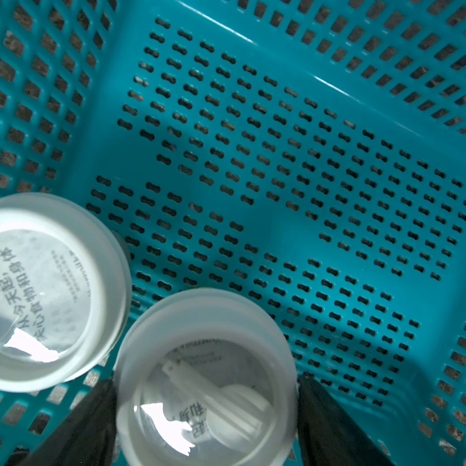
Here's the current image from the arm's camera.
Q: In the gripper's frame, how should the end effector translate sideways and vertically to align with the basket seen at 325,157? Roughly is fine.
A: 0.08 m to the right, 0.05 m up.
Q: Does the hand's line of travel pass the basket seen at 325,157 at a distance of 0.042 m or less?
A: No.
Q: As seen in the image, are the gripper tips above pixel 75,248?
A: No.
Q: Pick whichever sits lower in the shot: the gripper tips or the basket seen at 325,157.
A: The gripper tips.
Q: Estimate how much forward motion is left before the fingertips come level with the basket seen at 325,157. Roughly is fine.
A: 0.12 m.
